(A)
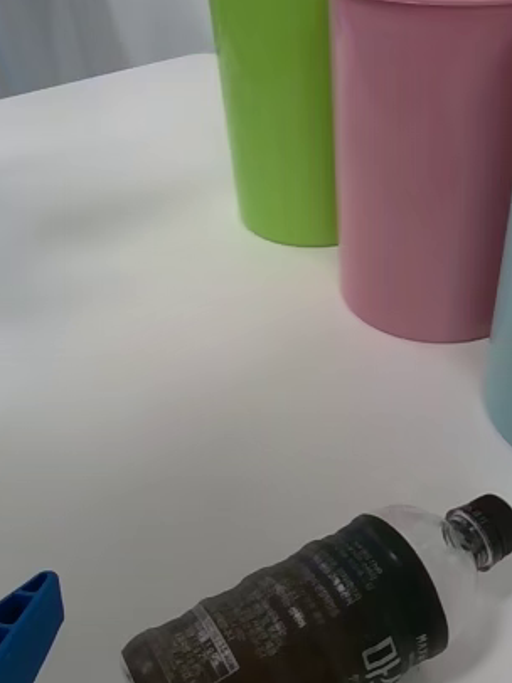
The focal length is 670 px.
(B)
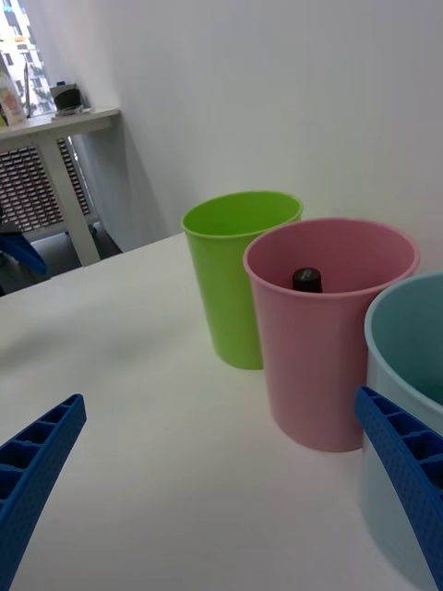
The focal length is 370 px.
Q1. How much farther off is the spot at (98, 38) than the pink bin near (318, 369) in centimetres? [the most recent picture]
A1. Close to 96.4cm.

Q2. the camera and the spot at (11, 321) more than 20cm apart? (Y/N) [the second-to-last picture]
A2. Y

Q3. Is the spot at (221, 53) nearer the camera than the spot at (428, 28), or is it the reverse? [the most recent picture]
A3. The closer one is the spot at (428, 28).

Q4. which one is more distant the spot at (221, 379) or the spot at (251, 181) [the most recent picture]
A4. Farther: the spot at (251, 181)

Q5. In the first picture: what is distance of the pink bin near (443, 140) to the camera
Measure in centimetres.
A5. The camera is 39.3cm from the pink bin near (443, 140).

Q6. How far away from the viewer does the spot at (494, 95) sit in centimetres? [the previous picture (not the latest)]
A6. About 37.4cm.

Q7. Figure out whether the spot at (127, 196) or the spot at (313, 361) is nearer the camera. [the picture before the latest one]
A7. It's the spot at (313, 361).

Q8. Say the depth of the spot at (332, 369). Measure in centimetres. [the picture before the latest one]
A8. Its depth is about 47.3cm.

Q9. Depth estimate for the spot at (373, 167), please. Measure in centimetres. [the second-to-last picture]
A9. The depth is 42.9cm.

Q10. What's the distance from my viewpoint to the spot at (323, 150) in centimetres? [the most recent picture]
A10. The depth is 55.3cm.

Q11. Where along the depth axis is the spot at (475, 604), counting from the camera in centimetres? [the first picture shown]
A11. Roughly 31.8cm.

